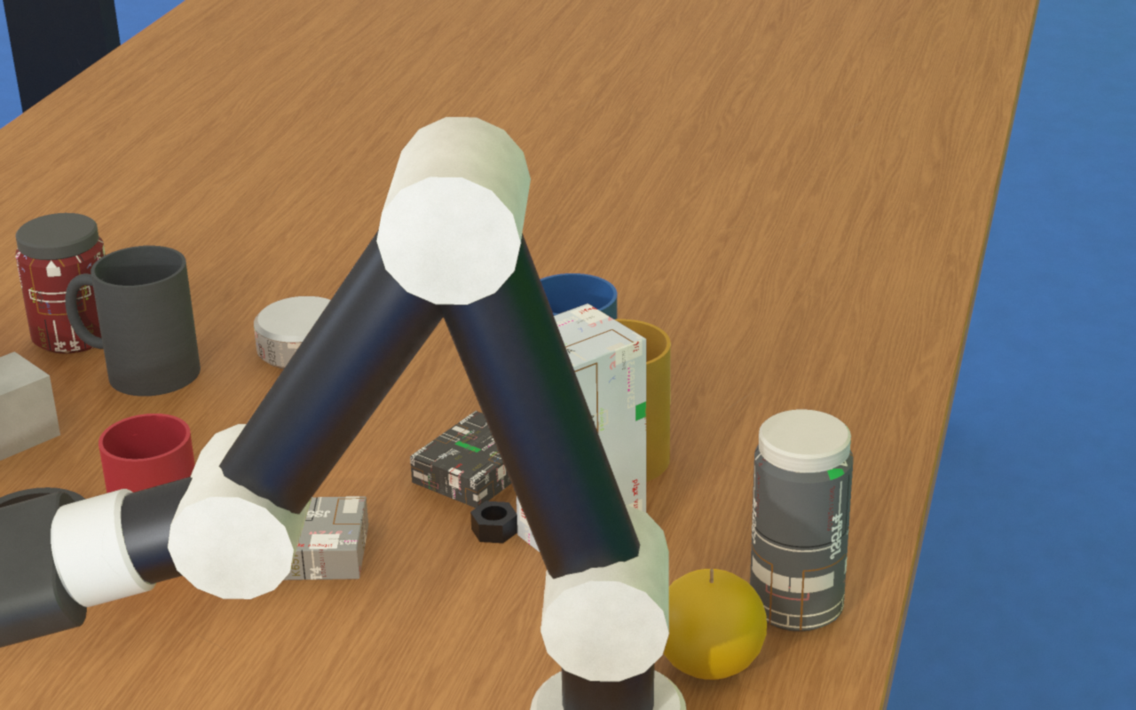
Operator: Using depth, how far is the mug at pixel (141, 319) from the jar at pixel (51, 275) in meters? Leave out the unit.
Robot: 0.12
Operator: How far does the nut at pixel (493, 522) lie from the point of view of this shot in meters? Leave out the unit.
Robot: 1.42
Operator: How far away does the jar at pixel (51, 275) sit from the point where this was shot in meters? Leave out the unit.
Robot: 1.66
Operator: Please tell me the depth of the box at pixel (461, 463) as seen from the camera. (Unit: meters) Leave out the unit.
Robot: 1.48
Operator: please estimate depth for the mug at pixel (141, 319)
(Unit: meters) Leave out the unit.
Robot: 1.59
